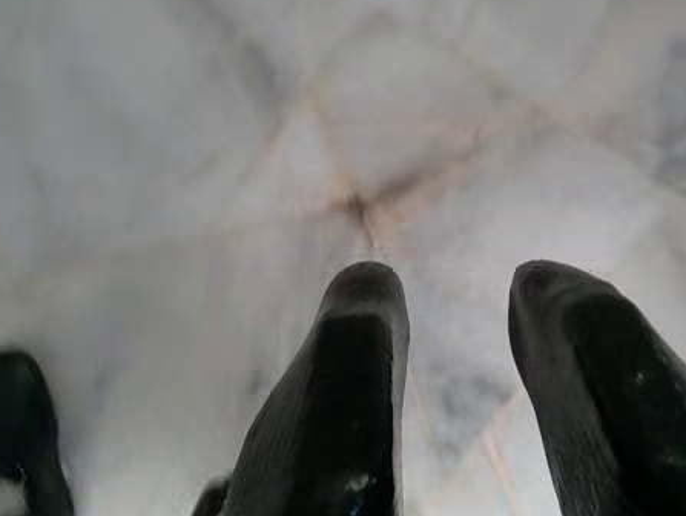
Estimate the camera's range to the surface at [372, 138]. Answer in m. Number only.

0.713

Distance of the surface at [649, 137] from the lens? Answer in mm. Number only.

725

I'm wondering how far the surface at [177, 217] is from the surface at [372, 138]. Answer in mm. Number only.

234

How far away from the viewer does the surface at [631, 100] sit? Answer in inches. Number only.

29.1

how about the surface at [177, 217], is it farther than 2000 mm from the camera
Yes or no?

no

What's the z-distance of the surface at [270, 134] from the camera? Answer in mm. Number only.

713

